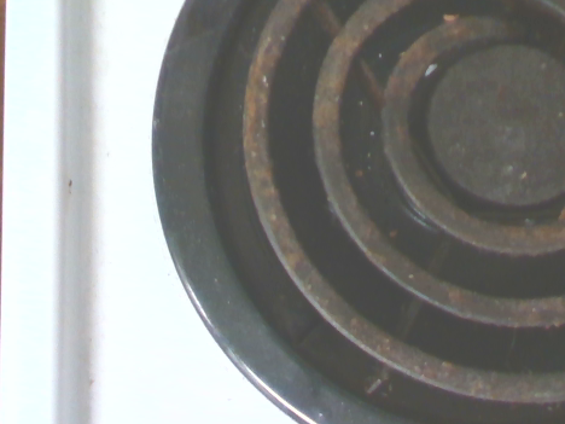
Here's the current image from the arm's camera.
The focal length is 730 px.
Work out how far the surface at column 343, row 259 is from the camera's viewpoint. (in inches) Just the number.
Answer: 8.2
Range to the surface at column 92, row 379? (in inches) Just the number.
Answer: 9.5
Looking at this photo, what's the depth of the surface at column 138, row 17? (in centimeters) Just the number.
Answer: 24.4
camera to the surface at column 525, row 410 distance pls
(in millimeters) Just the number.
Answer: 198
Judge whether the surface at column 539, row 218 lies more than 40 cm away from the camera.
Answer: no
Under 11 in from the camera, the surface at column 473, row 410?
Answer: yes
